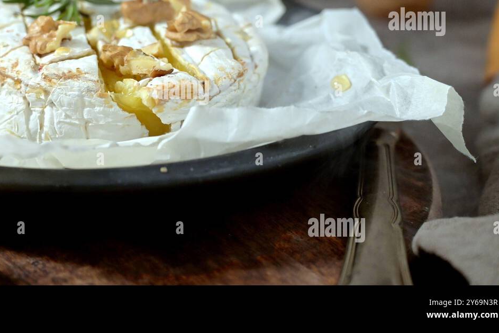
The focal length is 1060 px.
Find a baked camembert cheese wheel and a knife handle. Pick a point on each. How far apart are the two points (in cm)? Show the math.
Baked camembert cheese wheel: at (107, 68), depth ≈ 37.0 cm
Knife handle: at (377, 218), depth ≈ 33.6 cm
Offset across the image ≈ 10.1 cm
Depth offset = 37.0 - 33.6 = 3.4 cm
Total distance = √(offset across the image² + depth offset²) = √(10.1² + 3.4²) = 10.7 cm
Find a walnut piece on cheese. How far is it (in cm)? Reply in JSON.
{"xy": [133, 62], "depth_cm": 36.3}
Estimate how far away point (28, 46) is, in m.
0.376
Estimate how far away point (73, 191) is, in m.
0.318
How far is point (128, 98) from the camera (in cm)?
35.7
